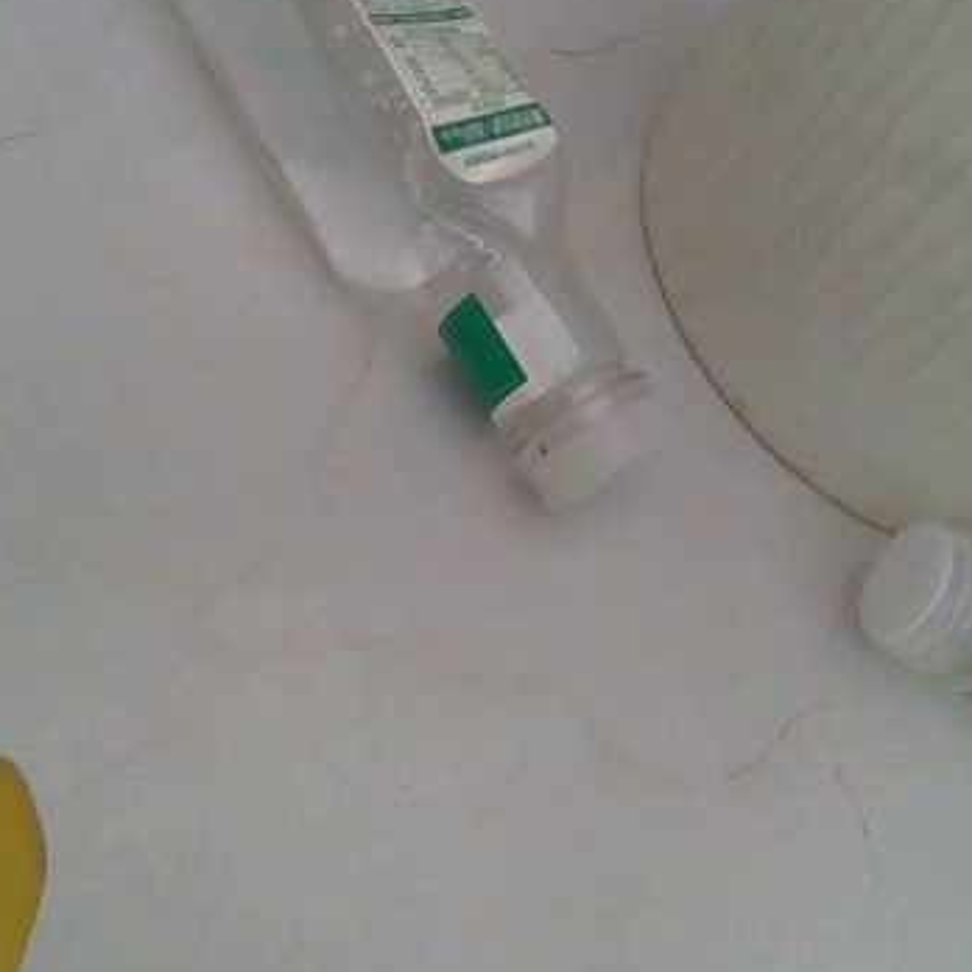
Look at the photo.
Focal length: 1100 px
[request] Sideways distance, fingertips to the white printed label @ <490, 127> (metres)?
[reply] Around 0.019 m to the left.
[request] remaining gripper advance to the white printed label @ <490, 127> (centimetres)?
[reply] About 22.0 cm along the axis.
